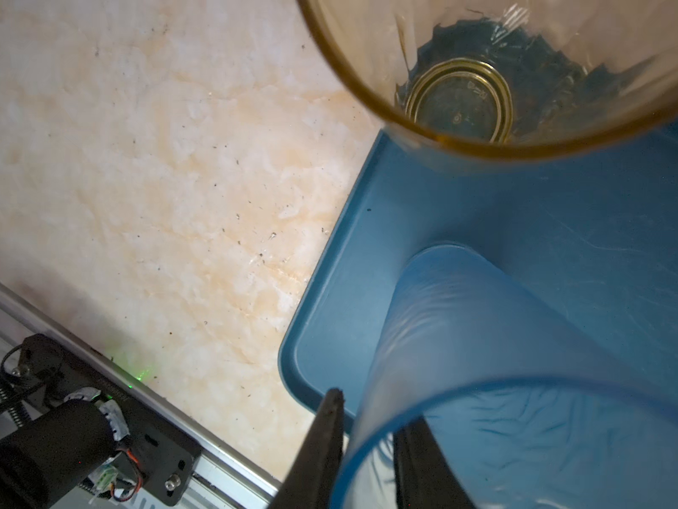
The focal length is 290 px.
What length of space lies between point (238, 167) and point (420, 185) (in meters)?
0.135

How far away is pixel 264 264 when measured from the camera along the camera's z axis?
227mm

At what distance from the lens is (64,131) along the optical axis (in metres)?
0.258

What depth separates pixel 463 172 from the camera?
17.3cm

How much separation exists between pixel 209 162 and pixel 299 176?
7.4 cm

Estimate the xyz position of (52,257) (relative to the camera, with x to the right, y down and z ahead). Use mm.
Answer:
(-260, 2, 287)

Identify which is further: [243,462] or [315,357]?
[243,462]

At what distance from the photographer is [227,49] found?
0.678 ft

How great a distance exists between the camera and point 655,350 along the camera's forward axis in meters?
0.158

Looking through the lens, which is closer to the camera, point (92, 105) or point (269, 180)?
point (269, 180)

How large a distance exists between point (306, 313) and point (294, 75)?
15.6cm

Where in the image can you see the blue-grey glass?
[505, 353]

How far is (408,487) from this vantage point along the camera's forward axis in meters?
0.061

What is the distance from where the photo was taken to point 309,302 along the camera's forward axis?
8.44 inches

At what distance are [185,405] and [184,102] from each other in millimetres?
241

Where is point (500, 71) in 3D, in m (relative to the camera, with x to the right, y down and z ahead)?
(0.095, -0.100, 0.158)

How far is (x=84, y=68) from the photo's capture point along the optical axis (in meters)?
0.242
